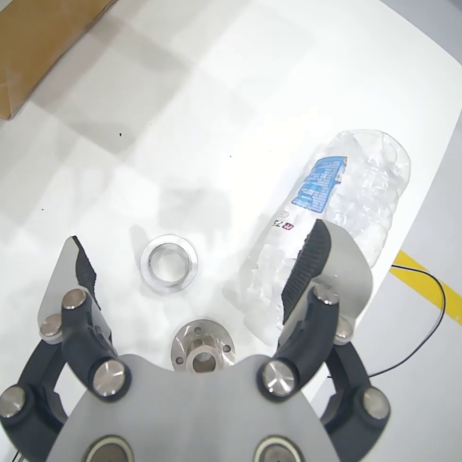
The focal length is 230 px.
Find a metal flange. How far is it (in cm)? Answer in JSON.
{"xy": [203, 346], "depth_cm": 18.1}
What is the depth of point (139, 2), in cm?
23.0
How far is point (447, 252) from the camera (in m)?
0.842
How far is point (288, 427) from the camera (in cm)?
5.0
